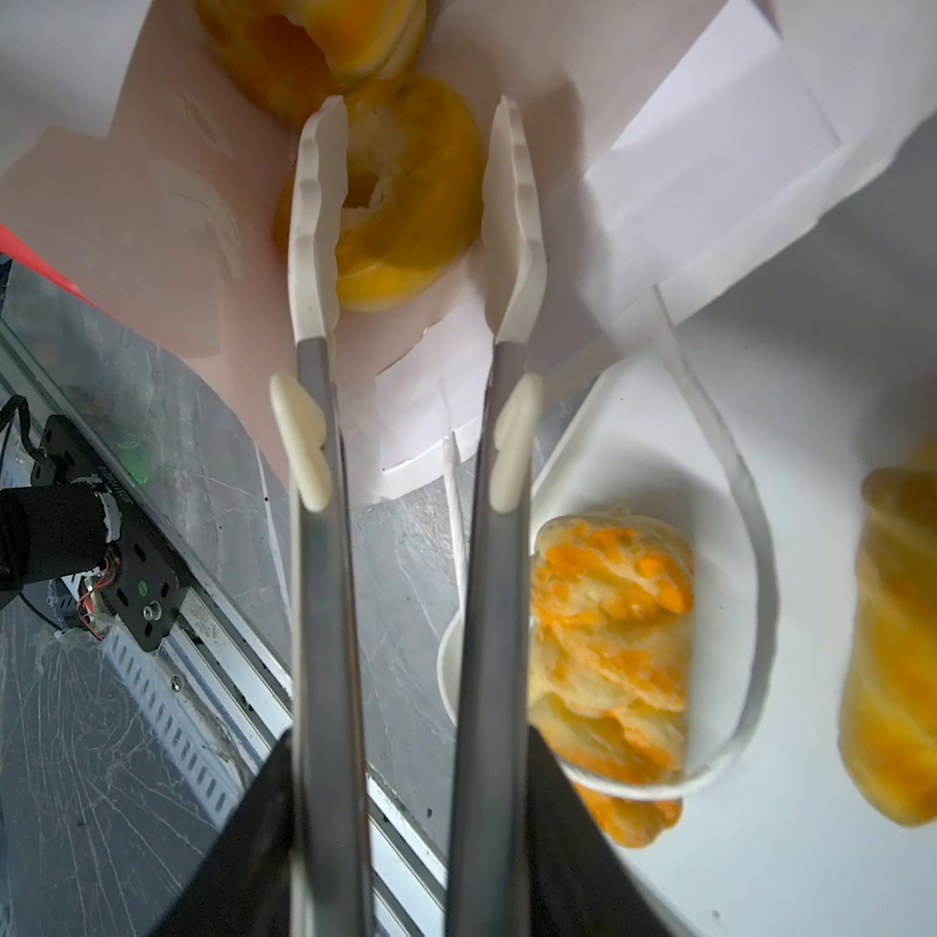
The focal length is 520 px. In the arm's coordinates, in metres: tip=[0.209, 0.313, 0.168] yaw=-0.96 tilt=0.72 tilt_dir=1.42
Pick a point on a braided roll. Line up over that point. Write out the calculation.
Braided roll: at (609, 633)
Where the gripper would land: (401, 752)
Offset right in the picture ≈ 0.015 m
Offset up in the picture ≈ -0.007 m (measured parallel to the ground, though from here the point appears above the landing spot)
Picture right, in the arm's axes = (cos(yaw), sin(yaw)) = (cos(-0.96), sin(-0.96)) = (0.574, -0.819)
Picture up, in the arm's axes = (-sin(yaw), cos(yaw)) = (0.819, 0.574)
Move = offset right * picture right + offset up * picture up = 0.015 * (0.574, -0.819) + (-0.007) * (0.819, 0.574) = (0.003, -0.016) m
New position = tip + move = (0.209, 0.313) + (0.003, -0.016) = (0.212, 0.297) m
Distance to move = sqrt(0.003^2 + (-0.016)^2) = 0.016 m
Lined up before moving (within 0.02 m)? 0.016 < 0.02, so yes
